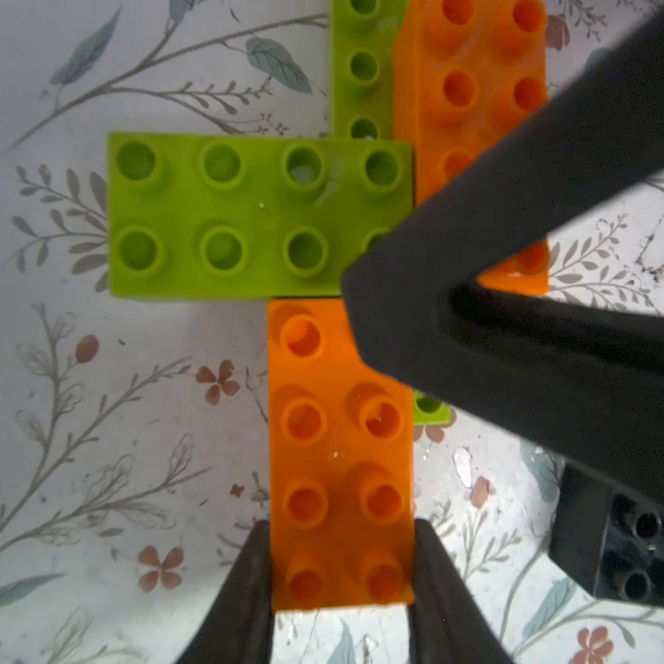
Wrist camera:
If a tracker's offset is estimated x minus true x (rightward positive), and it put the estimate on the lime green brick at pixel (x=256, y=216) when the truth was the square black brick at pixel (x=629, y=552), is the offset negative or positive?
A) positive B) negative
B)
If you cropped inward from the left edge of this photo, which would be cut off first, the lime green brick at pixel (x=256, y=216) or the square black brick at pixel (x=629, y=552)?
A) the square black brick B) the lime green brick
B)
